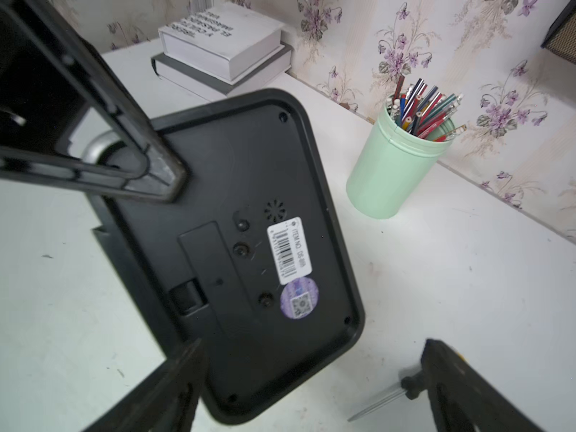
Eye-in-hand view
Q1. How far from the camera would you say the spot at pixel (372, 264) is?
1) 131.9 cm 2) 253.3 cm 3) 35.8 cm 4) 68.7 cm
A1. 3

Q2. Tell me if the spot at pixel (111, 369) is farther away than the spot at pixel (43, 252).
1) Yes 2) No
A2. 2

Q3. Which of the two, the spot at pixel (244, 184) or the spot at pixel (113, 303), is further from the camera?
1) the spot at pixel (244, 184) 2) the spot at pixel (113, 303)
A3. 2

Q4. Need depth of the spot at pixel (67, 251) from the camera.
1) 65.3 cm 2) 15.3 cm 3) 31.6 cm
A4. 3

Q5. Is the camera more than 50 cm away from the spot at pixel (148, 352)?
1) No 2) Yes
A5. 1

